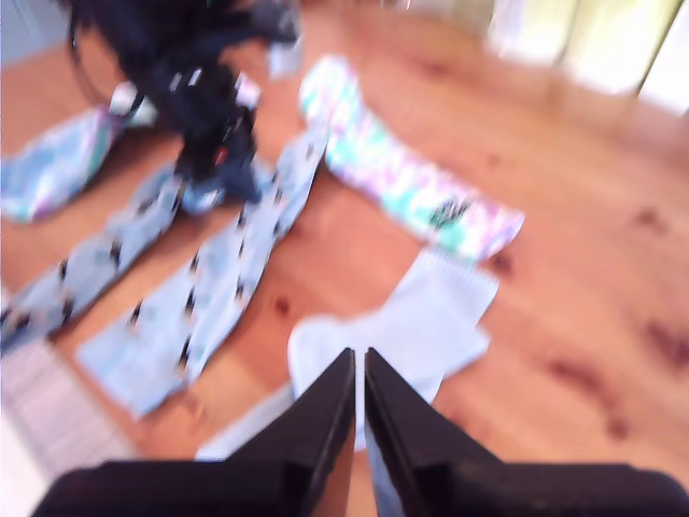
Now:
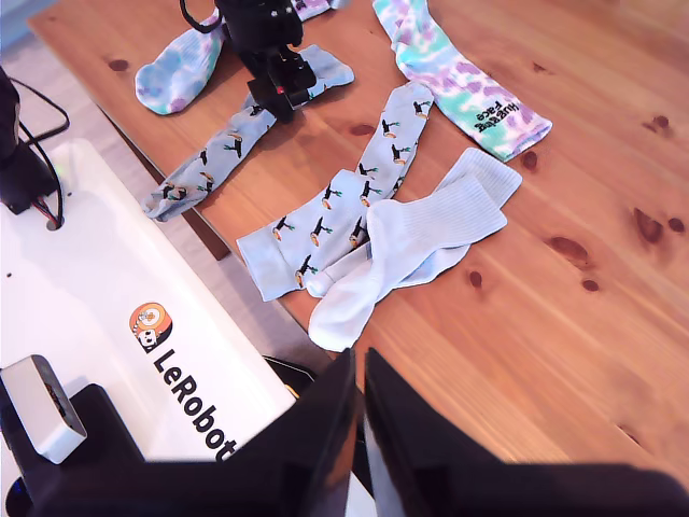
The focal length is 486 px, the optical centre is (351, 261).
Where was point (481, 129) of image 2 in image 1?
[437, 229]
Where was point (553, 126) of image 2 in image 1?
[524, 223]
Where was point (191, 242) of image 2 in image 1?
hidden
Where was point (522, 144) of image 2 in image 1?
[490, 246]
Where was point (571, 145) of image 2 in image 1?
[548, 245]
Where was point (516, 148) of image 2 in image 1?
[483, 250]
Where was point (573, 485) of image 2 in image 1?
on the gripper
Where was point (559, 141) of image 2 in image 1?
[533, 241]
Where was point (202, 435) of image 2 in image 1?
out of view
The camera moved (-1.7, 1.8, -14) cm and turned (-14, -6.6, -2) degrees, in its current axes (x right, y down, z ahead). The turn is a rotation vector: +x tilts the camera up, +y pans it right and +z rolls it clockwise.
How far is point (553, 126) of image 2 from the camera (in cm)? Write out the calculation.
In image 1: (524, 223)
Lens distortion: small
With the camera's turn undone = (524, 223) rotated by (14, 6.6, 2) degrees = (605, 101)
Parallax in x = 605 - 553 = 52 px
Pixels from centre = 605 - 351 = 254 px
Depth = (focal length · move right - pixels from centre · move ahead) / parallax = (486 · (-1.7) - 254 · (-14)) / 52 = (-826.2 - (-3556)) / 52 = 2729.8 / 52 = 52.5 cm
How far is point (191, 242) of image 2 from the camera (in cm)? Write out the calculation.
In image 1: hidden, so can't triangulate
Depth by eye ≈ 139.2 cm
